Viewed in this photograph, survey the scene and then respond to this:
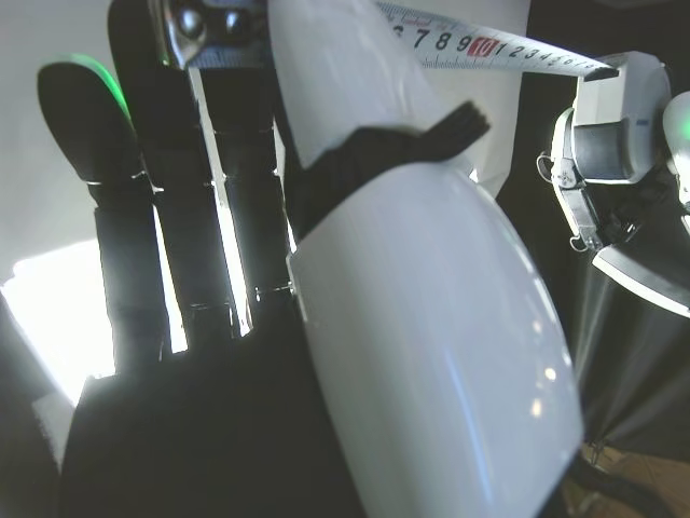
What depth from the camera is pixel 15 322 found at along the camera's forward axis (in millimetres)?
290

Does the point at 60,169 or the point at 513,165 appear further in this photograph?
the point at 513,165

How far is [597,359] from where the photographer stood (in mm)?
720

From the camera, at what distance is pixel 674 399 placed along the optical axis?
1.890 feet

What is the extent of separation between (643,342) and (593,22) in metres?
0.546

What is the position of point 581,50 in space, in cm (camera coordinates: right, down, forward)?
(34.4, -33.3, 47.7)

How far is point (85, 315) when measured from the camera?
1.051ft

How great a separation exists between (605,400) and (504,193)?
53.5cm

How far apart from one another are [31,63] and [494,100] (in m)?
0.489

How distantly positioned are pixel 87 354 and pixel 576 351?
88.3 centimetres

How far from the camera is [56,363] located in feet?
1.086

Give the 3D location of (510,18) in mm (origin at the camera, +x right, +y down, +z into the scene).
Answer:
(208, -329, 417)

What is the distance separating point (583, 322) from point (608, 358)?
90 mm

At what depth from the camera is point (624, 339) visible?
64.8cm

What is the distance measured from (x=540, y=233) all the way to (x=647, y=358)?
0.309 meters

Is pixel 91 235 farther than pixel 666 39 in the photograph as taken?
No

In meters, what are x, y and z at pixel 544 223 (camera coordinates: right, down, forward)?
(0.354, -0.097, 0.606)

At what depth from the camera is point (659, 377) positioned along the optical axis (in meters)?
0.593

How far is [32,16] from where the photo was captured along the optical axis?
8.68 inches

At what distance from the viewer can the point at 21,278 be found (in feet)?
0.905
